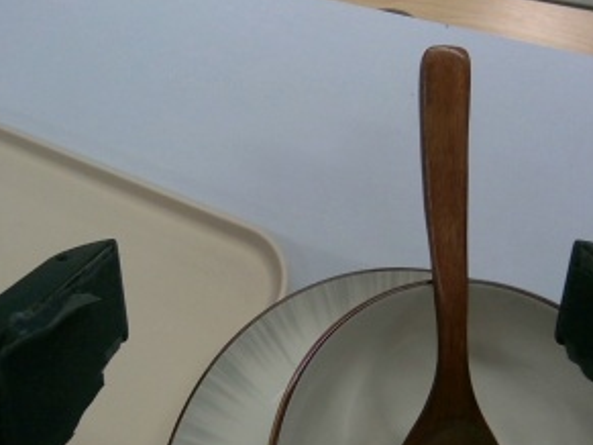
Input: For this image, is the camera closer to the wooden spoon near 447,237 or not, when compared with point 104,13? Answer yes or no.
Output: Yes
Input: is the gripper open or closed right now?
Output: It's open.
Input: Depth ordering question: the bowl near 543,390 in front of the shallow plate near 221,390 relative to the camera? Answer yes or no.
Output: Yes
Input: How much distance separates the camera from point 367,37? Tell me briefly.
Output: Estimated at 34.0 cm.
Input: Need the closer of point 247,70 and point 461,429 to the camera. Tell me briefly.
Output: Point 461,429 is nearer the lens.
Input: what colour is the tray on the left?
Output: The tray is beige.
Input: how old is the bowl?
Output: I can't tell the bowl's age from the photo.
